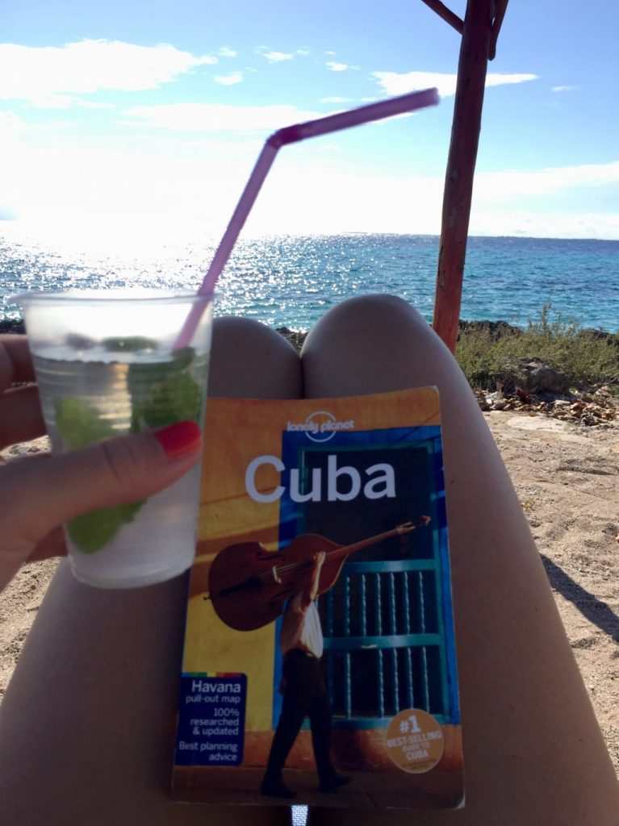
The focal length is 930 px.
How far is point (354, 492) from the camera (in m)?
0.423
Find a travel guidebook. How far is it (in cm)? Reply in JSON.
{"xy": [321, 609], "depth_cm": 40.2}
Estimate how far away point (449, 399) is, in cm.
46.5
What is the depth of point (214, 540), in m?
0.418
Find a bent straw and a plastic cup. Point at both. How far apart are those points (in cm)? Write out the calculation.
Bent straw: at (266, 165), depth ≈ 33.4 cm
Plastic cup: at (122, 398), depth ≈ 31.0 cm
Offset across the image ≈ 9.6 cm
Depth offset = 33.4 - 31.0 = 2.4 cm
Distance = √(offset across the image² + depth offset²) = √(9.6² + 2.4²) = 9.9 cm
